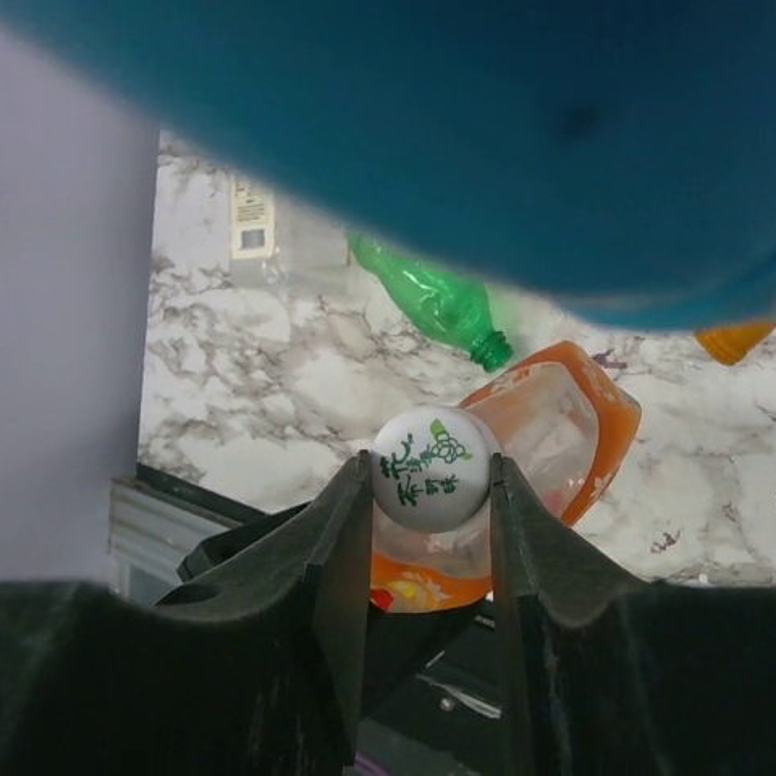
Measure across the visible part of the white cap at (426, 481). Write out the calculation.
Physical span ≈ 2.9 cm
Edge pixels: (414, 529), (446, 406)
Apparent span = √((446 - 414)² + (529 - 406)²) = 127 px
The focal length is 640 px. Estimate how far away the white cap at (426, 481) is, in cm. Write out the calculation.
Distance from the camera = focal length · physical span / apparent span = 640 · 2.9 / 127 = 14.6 cm
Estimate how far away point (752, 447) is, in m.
0.415
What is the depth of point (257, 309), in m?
0.623
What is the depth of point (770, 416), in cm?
40.9
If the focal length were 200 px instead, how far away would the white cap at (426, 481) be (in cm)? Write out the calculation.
Distance from the camera = focal length · physical span / apparent span = 200 · 2.9 / 127 = 4.6 cm
